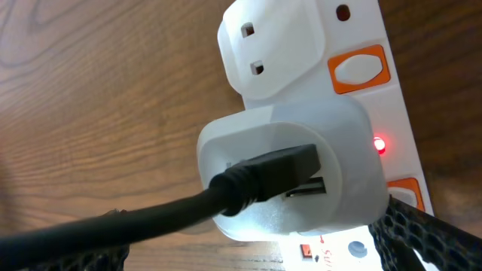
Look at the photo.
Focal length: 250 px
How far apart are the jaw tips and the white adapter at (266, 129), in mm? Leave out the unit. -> 41
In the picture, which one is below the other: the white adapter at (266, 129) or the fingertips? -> the fingertips
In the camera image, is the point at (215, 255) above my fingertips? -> no
